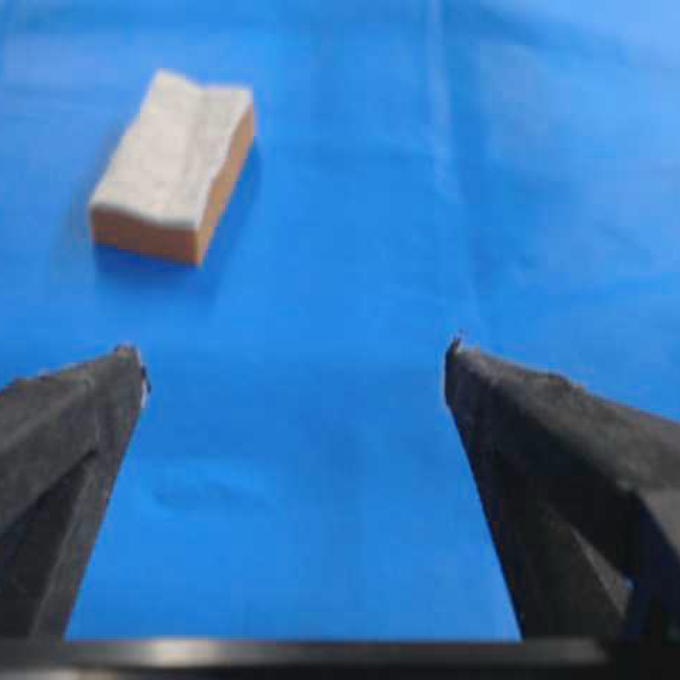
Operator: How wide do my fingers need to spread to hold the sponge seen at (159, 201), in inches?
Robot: Around 2.4 in across.
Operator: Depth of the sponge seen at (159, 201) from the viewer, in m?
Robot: 0.427 m or so.
